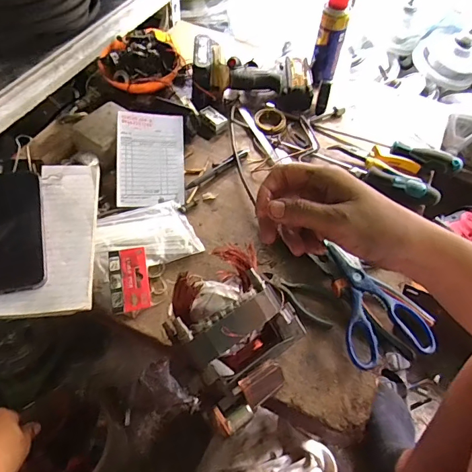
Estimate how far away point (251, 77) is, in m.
0.705
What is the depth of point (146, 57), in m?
0.699
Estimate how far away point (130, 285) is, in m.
0.493
